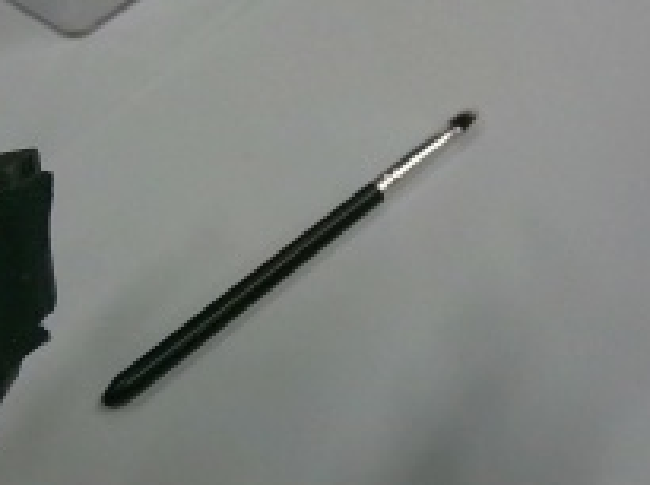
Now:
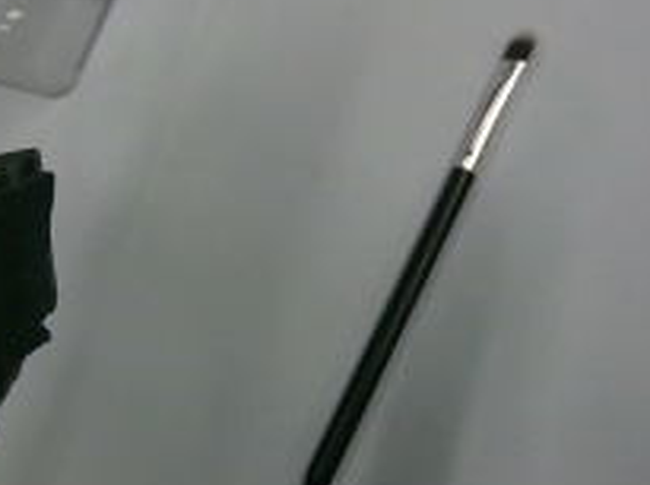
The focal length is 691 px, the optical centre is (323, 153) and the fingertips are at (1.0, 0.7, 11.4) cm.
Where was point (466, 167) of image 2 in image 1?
[378, 188]
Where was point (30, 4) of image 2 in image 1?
out of view
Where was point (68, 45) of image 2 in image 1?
[98, 7]
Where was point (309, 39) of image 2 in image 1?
[292, 66]
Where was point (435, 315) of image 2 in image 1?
[308, 291]
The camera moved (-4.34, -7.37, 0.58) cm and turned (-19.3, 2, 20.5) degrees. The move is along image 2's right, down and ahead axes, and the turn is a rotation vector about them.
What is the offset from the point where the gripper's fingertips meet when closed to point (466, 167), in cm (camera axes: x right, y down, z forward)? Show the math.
In image 1: (378, 188)
Lens distortion: small
Without the rotation = (378, 188) rotated by (19.3, -2, -20.5) degrees = (322, -64)
Disparity in y = -64 - 167 = -231 px
Pixels from centre = -64 - 153 = -217 px
Depth = (focal length × move down - pixels from centre × move ahead) / disparity = (691 × (-7.37) - (-217) × 0.58) / (-231) = (-5092.67 - (-125.86)) / (-231) = -4966.81 / (-231) = 21.5 cm
Right of the camera = (x - centre x) × depth / focal length = (466 - 323) × 21.5 / 691 = 4.4 cm
Down from the camera = (y - centre y) × depth / focal length = (167 - 153) × 21.5 / 691 = 0.4 cm
Offset = (right, down, depth) - fingertips = (4.4, 0.4, 21.5) - (1.0, 0.7, 11.4) = (3.4, -0.3, 10.1) cm
Is that point where the fingertips would close? no
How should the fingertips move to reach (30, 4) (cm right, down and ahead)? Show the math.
In image 1: out of view, so can't triangulate
Depth ≈ 21.4 cm
Right of the camera = (x - centre x) × depth / focal length = (30 - 323) × 21.4 / 691 = -9.1 cm
Down from the camera = (y - centre y) × depth / focal length = (4 - 153) × 21.4 / 691 = -4.6 cm
Offset = (right, down, depth) - fingertips = (-9.1, -4.6, 21.4) - (1.0, 0.7, 11.4) = (-10.1, -5.3, 10.0) cm
Is that point where the fingertips would close? no
